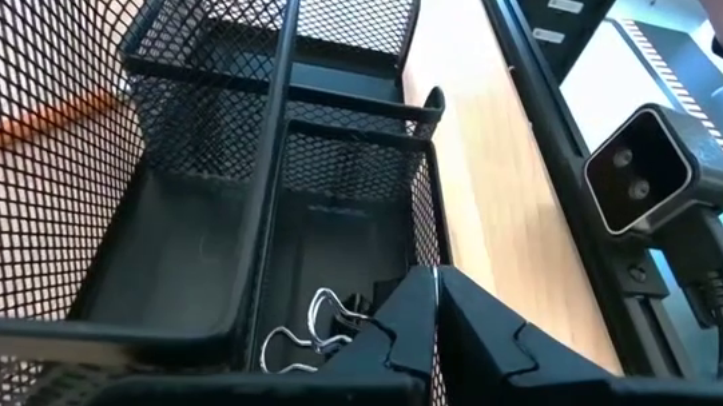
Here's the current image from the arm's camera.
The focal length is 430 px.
Depth of pixel <362, 287> from the viewer, in inches? Digits only.
Answer:
6.4
Quick one: depth of the clip @ <312, 335>, in inches? Digits only.
Answer:
5.7
checking depth order, pixel <412, 314> or pixel <682, 245> nearer the camera?
Answer:
pixel <412, 314>
need distance pixel <682, 245> to the clip @ <312, 335>
(in inches) Digits only.
Answer:
5.8
